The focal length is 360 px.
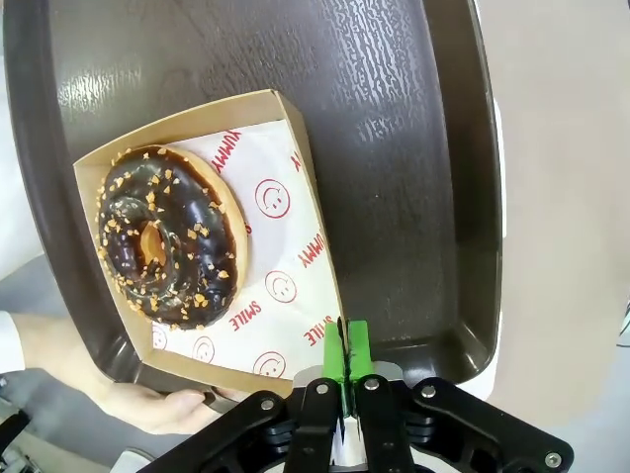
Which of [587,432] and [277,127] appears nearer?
[277,127]

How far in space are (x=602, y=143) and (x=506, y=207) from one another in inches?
6.45

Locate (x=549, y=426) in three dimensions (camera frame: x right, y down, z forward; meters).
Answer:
(0.436, 0.352, 0.498)

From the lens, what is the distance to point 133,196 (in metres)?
0.143

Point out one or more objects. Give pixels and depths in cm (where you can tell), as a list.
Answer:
- paper tray (287, 227): 16.0 cm
- chocolate donut (168, 237)

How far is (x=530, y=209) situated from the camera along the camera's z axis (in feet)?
1.253

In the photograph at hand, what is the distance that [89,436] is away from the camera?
7.817ft

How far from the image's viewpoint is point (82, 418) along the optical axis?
2281 mm

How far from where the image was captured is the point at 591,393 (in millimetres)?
461

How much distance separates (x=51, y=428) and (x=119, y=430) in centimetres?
124.9

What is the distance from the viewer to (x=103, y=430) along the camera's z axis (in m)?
2.275

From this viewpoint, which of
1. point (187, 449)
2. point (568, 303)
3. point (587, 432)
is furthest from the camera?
point (587, 432)

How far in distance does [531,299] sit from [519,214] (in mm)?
125

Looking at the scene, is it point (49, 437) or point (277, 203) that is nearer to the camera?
point (277, 203)

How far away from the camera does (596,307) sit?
0.409 metres

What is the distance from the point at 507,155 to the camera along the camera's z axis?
36.7 centimetres

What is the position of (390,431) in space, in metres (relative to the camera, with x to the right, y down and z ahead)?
(0.019, 0.048, 0.079)

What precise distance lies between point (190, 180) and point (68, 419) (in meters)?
3.487
